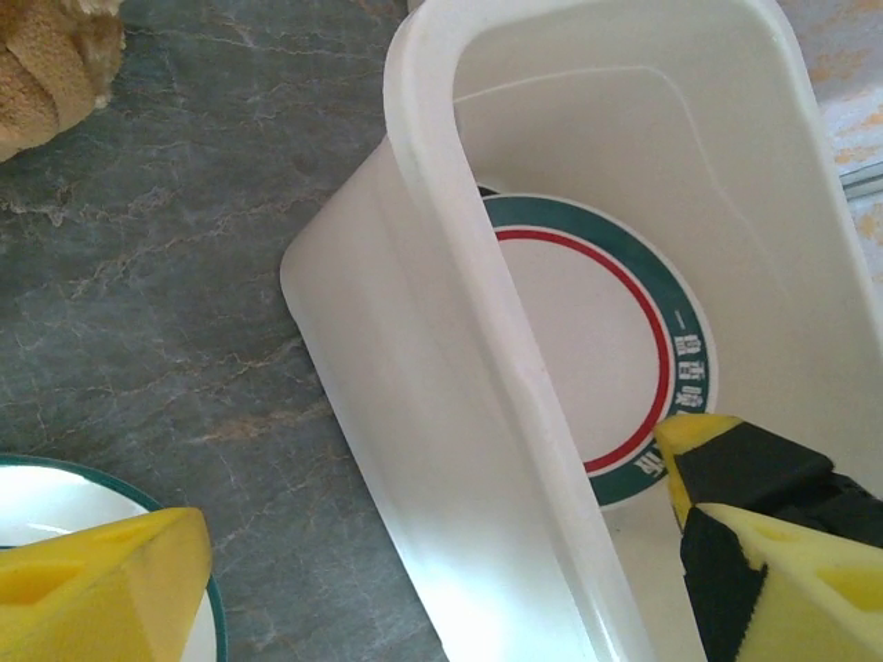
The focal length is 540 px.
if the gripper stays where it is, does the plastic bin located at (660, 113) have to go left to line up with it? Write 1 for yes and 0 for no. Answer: 1
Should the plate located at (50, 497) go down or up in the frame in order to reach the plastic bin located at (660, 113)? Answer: Up.
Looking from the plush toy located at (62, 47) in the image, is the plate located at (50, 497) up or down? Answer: Down.
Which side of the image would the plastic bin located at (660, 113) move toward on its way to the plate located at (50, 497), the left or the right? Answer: Left.
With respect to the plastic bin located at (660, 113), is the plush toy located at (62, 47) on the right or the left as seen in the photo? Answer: Left.
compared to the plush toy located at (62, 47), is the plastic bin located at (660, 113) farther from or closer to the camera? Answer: Farther.
